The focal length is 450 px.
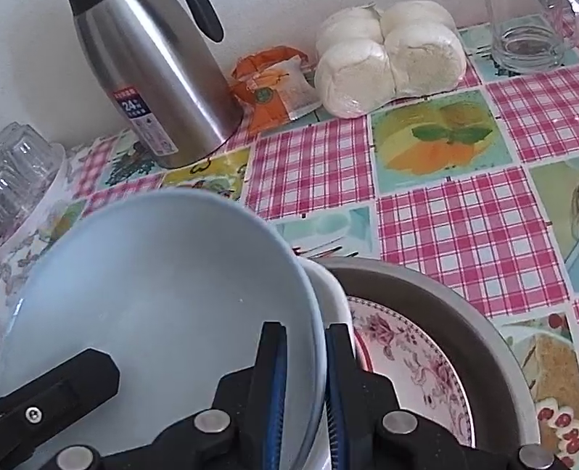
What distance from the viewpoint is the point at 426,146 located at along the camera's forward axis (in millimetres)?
367

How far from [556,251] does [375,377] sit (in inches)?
9.03

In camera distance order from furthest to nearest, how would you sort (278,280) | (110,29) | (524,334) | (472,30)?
(472,30), (110,29), (524,334), (278,280)

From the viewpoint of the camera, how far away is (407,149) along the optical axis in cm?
37.4

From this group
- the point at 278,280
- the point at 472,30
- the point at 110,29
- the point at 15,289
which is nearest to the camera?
the point at 278,280

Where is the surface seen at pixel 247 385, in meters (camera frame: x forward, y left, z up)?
(0.096, 0.009, -0.034)

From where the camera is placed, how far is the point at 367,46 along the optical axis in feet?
1.248

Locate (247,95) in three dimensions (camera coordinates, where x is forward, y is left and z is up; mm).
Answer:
(481, 48, 156)

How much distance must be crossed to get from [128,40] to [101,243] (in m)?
0.332

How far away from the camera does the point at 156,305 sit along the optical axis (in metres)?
0.160

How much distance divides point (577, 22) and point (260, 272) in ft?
1.188

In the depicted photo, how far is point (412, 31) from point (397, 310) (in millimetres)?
273

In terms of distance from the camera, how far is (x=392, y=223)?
1.096 feet

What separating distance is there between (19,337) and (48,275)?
0.086 ft

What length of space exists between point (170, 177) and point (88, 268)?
0.362 m

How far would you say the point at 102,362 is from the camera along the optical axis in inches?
5.58

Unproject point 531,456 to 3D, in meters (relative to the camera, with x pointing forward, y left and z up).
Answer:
(0.066, -0.044, -0.041)

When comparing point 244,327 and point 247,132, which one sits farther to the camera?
point 247,132

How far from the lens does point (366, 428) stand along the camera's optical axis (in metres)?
0.079

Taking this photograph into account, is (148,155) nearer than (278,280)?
No

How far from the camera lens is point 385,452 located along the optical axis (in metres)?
0.075

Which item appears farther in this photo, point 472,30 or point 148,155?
point 148,155

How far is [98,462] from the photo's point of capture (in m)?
0.066
